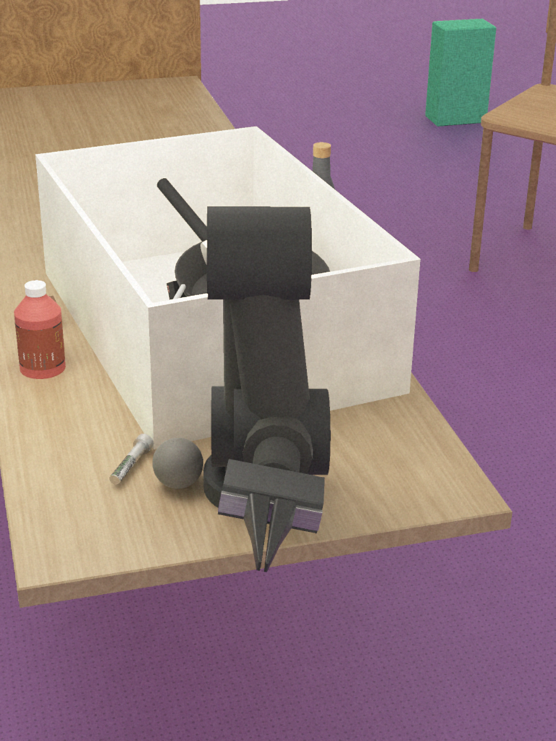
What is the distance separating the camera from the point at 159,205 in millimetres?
2198

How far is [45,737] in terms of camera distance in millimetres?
2043

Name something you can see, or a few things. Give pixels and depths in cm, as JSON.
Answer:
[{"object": "ball", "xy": [177, 463], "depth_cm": 158.7}]

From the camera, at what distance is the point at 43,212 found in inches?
82.59

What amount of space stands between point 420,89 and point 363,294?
3581 mm

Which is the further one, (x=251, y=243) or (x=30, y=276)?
(x=30, y=276)

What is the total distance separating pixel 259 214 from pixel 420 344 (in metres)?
1.943

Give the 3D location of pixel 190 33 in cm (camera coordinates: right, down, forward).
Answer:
(-22.2, -85.8, 315.1)

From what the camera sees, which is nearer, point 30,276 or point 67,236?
point 67,236

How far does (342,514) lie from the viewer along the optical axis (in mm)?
1585

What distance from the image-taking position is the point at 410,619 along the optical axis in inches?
90.81

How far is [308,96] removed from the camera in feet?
16.434

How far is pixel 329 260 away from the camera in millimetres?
2003

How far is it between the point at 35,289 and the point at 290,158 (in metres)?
0.514

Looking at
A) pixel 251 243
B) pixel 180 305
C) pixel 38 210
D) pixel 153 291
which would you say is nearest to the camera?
pixel 251 243

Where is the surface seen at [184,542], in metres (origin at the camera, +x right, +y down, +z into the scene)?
(-0.115, 0.212, 1.530)

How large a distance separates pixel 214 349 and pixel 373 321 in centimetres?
24.0

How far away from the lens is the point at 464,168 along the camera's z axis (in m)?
4.331
